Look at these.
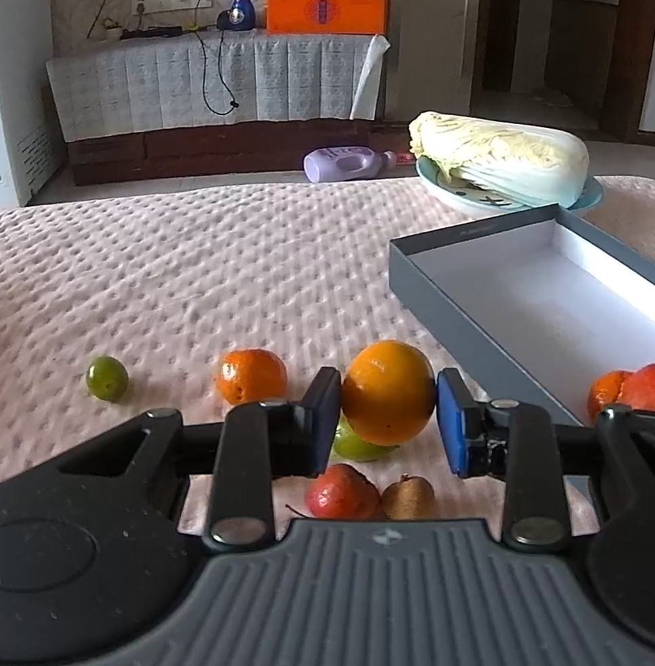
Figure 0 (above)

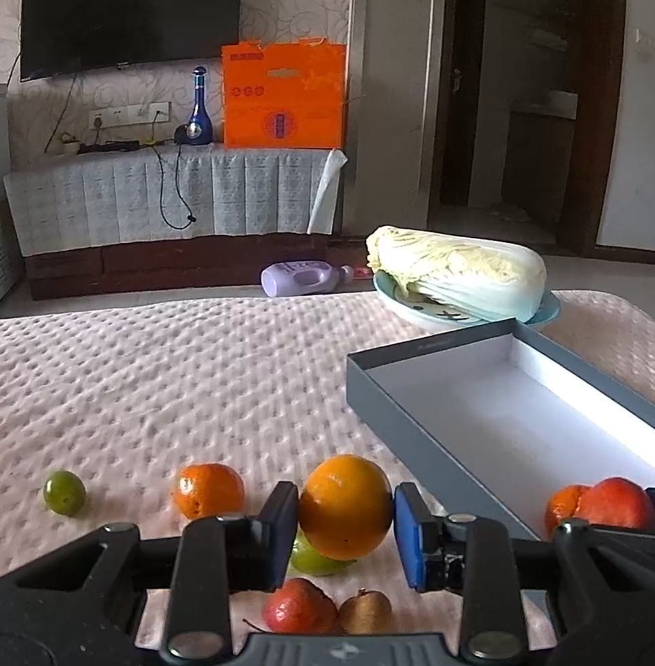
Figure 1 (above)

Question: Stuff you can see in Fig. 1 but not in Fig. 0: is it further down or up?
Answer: up

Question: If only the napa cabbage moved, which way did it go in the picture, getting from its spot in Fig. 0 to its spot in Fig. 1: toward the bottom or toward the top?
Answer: toward the bottom

